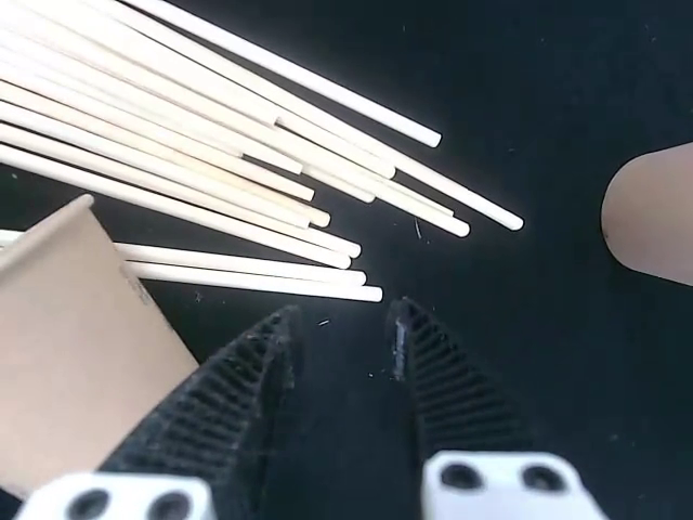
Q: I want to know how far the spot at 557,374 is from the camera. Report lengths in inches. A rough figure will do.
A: 8 inches
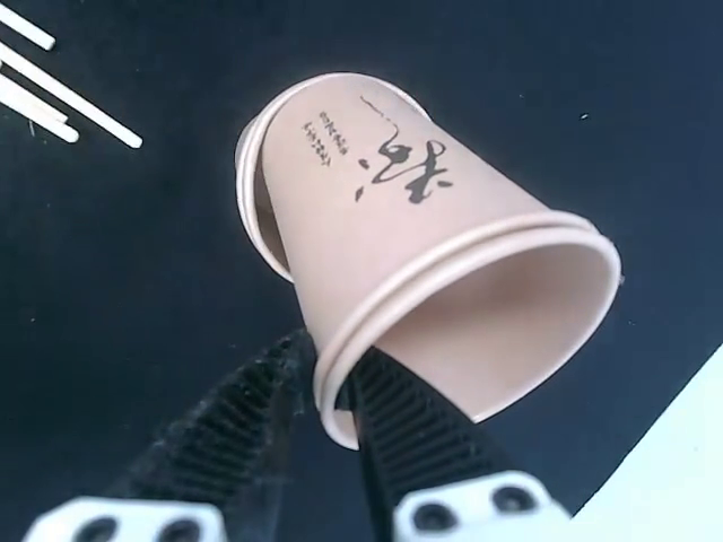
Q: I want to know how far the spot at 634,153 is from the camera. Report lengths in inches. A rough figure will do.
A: 13 inches
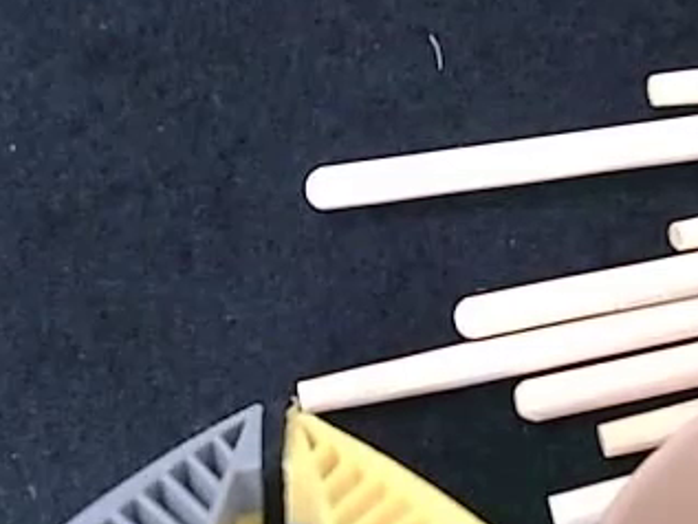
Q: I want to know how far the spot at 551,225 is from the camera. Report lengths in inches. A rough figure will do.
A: 5 inches
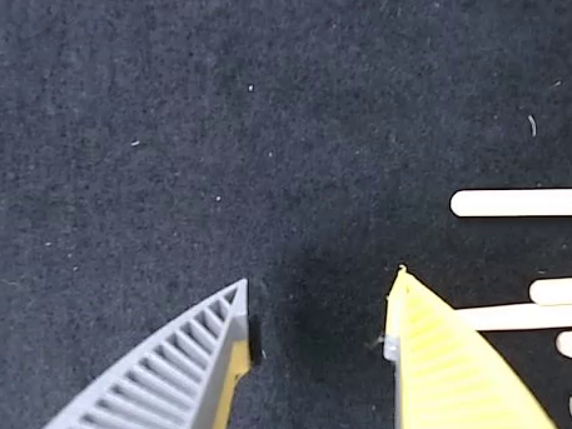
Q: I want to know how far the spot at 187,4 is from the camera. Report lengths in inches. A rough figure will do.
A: 5 inches
